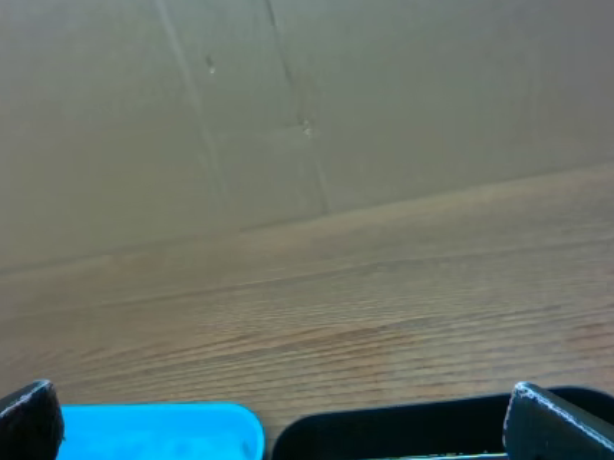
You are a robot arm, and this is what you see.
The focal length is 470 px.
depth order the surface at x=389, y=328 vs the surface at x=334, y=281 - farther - The surface at x=334, y=281.
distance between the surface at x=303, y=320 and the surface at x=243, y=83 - 33.2cm.
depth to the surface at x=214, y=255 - 64.9cm.
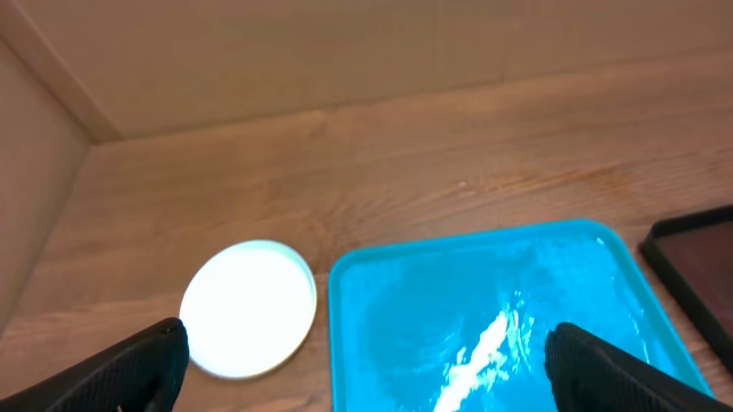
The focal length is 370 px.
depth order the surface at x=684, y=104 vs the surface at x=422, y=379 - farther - The surface at x=684, y=104.
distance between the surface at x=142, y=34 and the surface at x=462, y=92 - 59.2cm.
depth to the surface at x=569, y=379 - 8.6cm.
